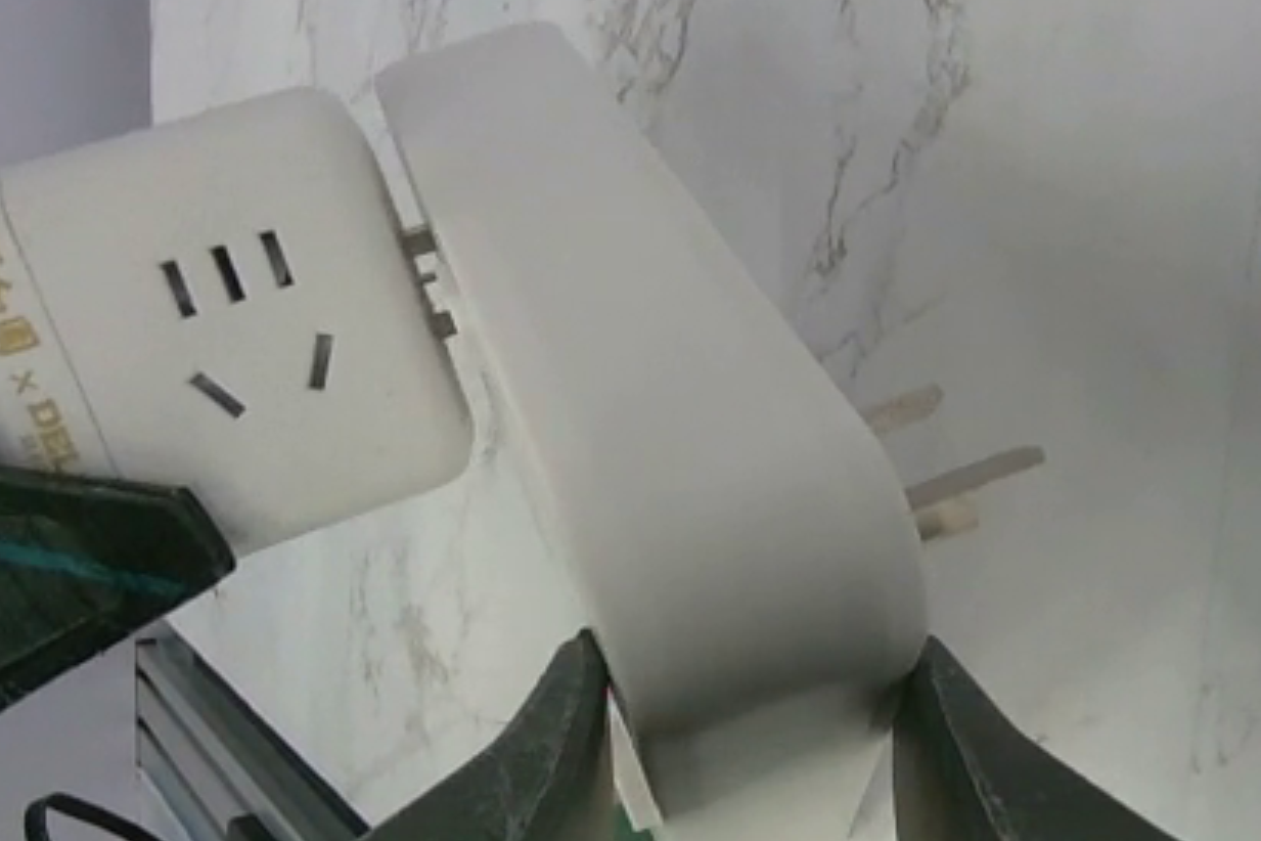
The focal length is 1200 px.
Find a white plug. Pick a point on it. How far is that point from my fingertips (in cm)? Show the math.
Where the fingertips would meet: pixel (770, 661), depth ≈ 14.9 cm
White plug: pixel (182, 305), depth ≈ 15.2 cm
Forward = object depth - fingertip depth = 15.2 - 14.9 = 0.3 cm
Right of the fingertips ≈ -7.5 cm
Down from the fingertips ≈ -4.5 cm
Straight-line distance = √(forward² + right² + down²) = √(0.3² + (-7.5)² + (-4.5)²) = 8.8 cm
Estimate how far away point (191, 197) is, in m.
0.15
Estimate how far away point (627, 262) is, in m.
0.14
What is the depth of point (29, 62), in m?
0.59
